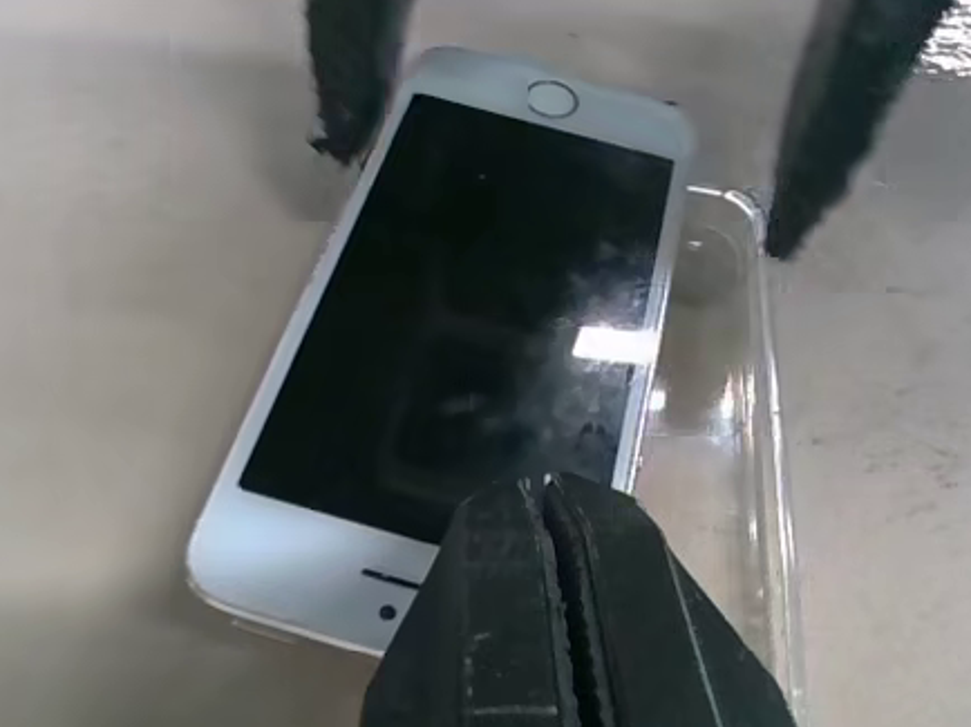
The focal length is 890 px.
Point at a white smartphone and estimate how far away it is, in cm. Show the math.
Position in the image: (468, 347)
Edge pixels: (305, 293), (638, 446)
Size in the image = sqrt((638 - 305)^2 + (446 - 293)^2) = 366 px
Real size: about 5.3 cm
Depth = focal length * real size / size in the image = 890 * 5.3 / 366 = 12.9 cm
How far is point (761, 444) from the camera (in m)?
0.144
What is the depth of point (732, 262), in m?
0.163
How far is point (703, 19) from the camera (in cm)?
20.2
